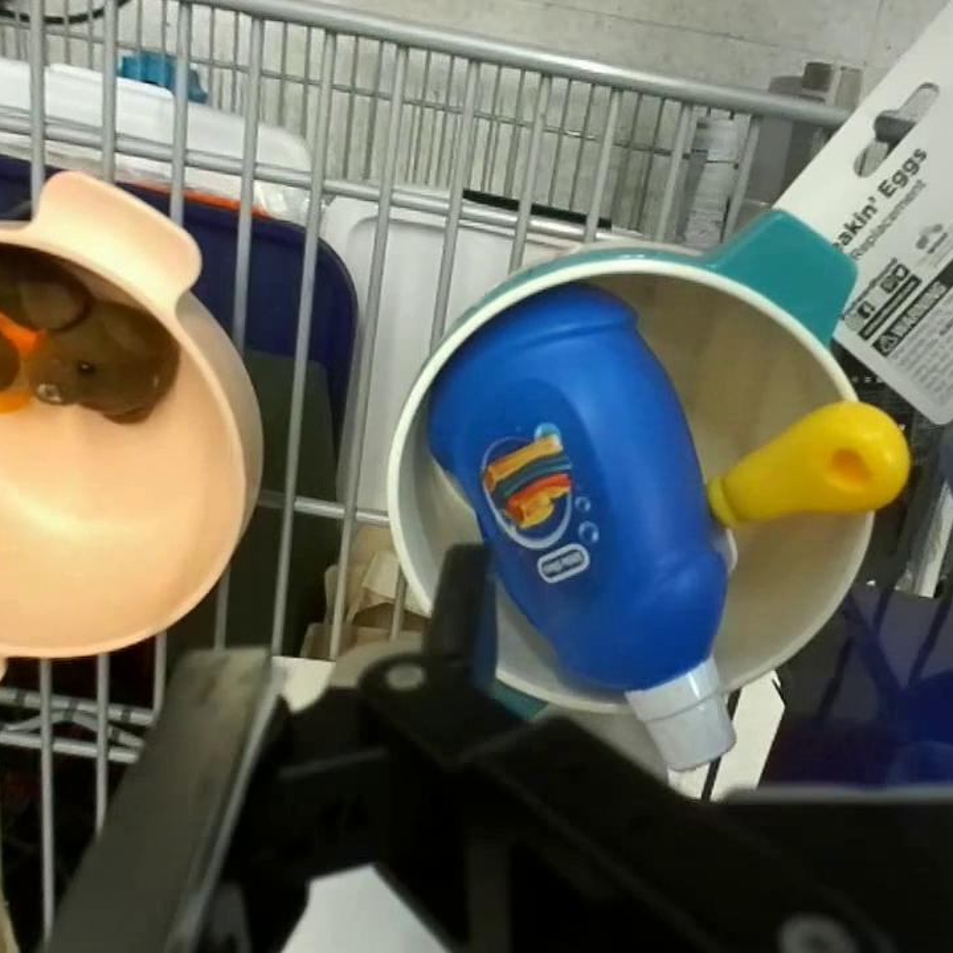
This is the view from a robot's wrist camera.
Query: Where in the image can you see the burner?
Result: Not visible
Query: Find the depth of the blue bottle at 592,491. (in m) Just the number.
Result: 0.239
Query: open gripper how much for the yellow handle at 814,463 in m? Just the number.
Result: 0.024
